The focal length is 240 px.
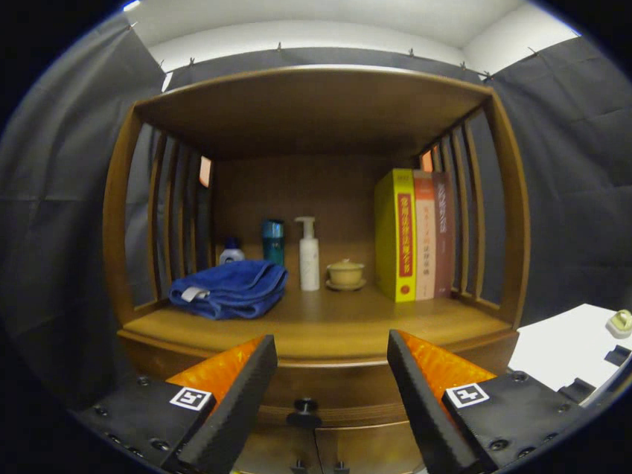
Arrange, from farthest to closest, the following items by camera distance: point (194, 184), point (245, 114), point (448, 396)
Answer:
1. point (194, 184)
2. point (245, 114)
3. point (448, 396)

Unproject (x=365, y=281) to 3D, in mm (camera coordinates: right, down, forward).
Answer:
(115, 121, 560)

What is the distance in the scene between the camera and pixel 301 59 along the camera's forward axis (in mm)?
1169

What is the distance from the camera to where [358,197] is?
0.609 meters

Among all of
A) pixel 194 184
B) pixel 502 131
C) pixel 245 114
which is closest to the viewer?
pixel 502 131

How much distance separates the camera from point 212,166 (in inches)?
23.67

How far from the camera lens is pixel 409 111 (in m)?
0.362

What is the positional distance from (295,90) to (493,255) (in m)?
1.152

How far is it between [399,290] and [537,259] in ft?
3.957

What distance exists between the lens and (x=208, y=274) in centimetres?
39.6

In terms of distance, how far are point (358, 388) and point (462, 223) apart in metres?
0.362

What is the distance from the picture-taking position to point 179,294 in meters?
0.364

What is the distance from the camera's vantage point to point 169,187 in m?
0.410

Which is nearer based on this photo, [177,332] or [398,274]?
[177,332]

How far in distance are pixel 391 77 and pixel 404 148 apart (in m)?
0.306

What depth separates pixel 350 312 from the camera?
0.372m

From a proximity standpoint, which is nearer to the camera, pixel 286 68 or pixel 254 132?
pixel 286 68

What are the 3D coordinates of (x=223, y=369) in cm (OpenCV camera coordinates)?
(-4.7, 7.5, 9.8)

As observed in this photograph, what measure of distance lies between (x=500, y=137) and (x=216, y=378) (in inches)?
17.29

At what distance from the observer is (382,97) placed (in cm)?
32.0

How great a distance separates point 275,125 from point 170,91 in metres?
0.225

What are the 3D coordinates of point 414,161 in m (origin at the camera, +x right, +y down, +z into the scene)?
(0.266, -0.239, 0.603)

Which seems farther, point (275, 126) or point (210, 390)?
point (275, 126)
